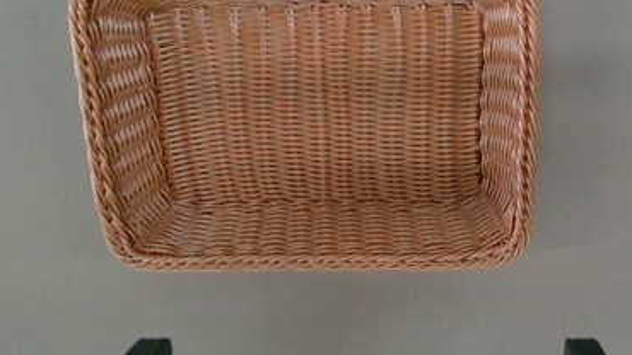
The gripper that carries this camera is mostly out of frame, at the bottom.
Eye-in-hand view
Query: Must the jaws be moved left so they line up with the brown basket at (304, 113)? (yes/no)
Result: yes
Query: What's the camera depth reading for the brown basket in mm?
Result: about 561 mm
